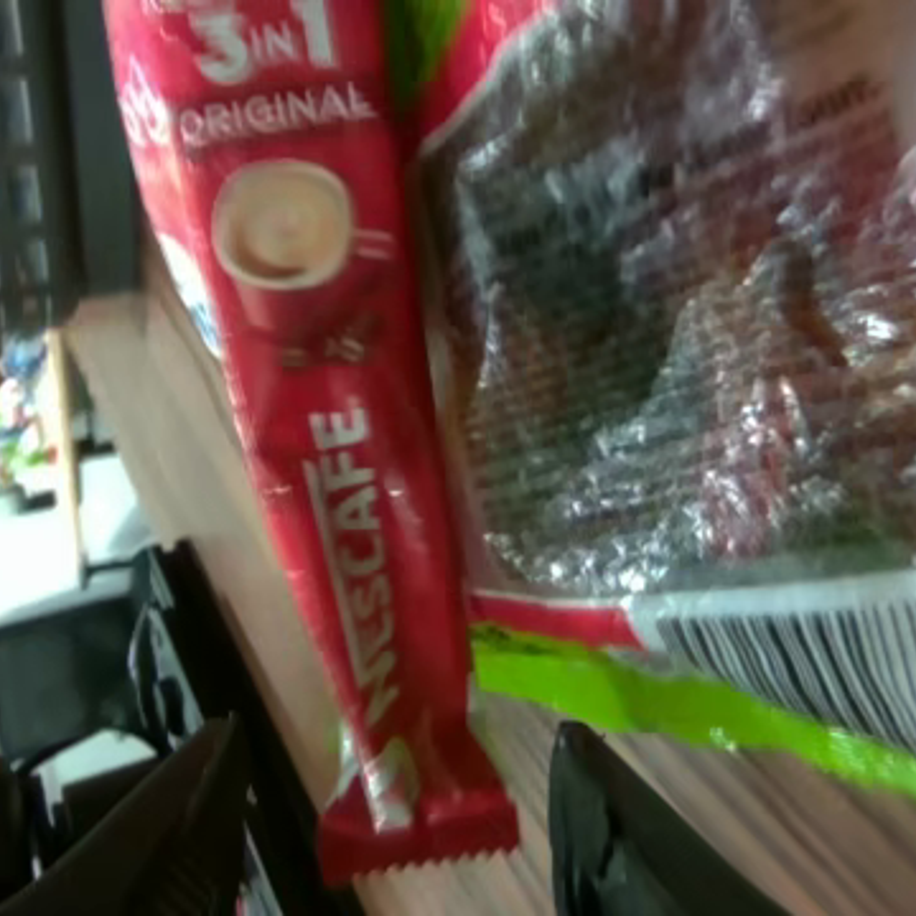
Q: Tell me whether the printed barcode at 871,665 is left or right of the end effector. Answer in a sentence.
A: The printed barcode at 871,665 is positioned to the gripper's right.
